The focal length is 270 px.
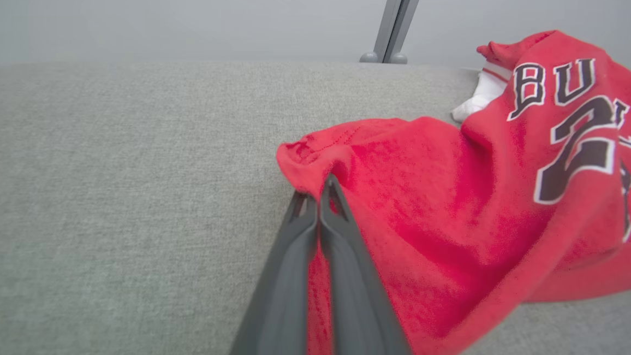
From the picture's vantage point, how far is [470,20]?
517 millimetres

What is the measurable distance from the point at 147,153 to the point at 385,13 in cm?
50.8

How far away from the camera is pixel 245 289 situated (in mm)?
125

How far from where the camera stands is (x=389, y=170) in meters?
0.158

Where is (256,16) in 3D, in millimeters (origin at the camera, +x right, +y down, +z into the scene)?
(-111, -303, 488)

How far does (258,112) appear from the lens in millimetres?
206

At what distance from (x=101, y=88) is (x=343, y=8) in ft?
1.420

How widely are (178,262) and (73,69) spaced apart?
22.9 centimetres

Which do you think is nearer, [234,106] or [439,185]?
[439,185]

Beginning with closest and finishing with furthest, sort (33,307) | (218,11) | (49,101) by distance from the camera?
(33,307) < (49,101) < (218,11)

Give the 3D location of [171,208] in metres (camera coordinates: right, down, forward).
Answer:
(-0.078, 0.017, 0.147)

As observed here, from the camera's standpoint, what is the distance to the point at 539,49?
22.1 cm

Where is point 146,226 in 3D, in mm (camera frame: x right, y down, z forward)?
(-87, 25, 140)

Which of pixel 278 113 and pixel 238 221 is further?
pixel 278 113

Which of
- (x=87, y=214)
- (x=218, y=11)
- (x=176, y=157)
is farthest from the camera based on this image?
(x=218, y=11)

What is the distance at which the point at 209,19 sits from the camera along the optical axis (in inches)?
19.13

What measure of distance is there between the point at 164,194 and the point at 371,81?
20.1 cm

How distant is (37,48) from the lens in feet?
1.630

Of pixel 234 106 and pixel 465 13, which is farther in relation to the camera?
pixel 465 13

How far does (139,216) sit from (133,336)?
0.192 feet

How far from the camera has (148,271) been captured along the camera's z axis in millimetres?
127

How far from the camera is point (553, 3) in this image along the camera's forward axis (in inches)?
19.30

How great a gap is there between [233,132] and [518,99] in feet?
0.729
